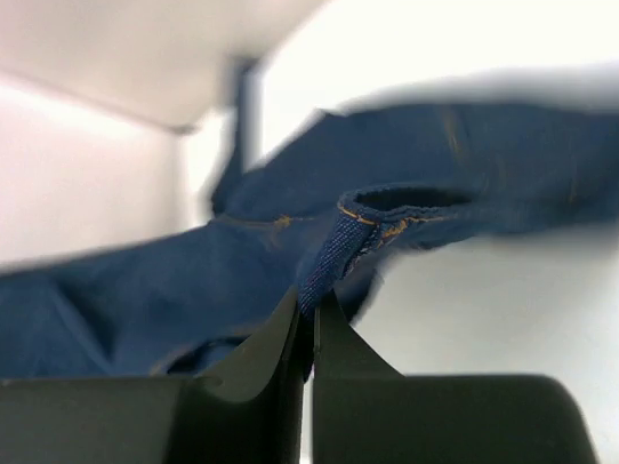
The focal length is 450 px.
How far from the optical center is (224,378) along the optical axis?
0.247 ft

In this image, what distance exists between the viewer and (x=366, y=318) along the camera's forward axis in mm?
477

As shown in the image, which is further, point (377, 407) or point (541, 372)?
point (541, 372)

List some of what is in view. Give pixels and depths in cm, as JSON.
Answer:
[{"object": "trousers", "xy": [337, 249], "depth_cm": 12.7}]

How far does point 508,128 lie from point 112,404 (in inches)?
15.23

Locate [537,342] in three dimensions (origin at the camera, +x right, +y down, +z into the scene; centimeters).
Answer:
(17.7, 8.5, 33.9)

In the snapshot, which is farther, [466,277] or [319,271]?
[466,277]

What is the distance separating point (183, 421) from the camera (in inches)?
1.34

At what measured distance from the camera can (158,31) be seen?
2.185ft

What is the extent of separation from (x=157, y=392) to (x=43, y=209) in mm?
861

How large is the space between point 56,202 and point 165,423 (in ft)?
2.86

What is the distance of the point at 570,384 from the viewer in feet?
1.04

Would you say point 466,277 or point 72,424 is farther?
point 466,277

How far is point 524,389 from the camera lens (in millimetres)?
32

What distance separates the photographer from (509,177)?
33.0cm

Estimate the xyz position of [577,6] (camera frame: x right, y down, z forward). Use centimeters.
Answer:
(22.1, -18.6, 35.9)

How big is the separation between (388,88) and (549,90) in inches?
7.42

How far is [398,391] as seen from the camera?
0.106 feet
